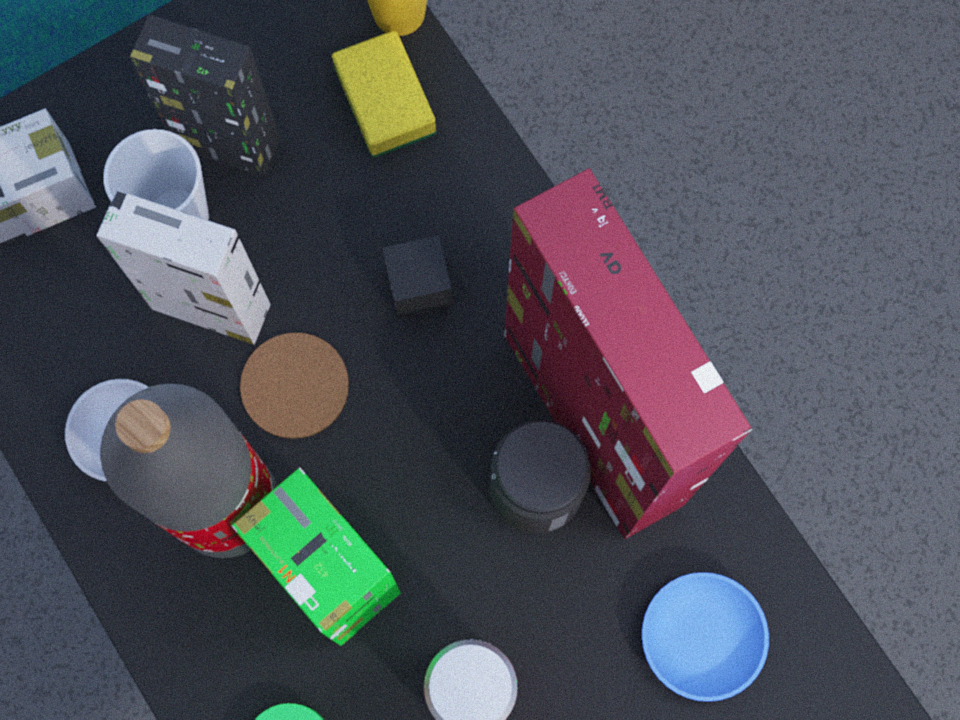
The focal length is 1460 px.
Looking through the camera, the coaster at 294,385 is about 4.0 ft away.
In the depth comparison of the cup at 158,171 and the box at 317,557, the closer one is the box.
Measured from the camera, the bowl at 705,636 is 3.8 ft away.
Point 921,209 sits 6.9 ft from the camera.
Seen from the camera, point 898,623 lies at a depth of 6.4 ft.
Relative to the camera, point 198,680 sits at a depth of 3.8 ft.
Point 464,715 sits 3.4 ft from the camera.
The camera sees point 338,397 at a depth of 3.9 ft.
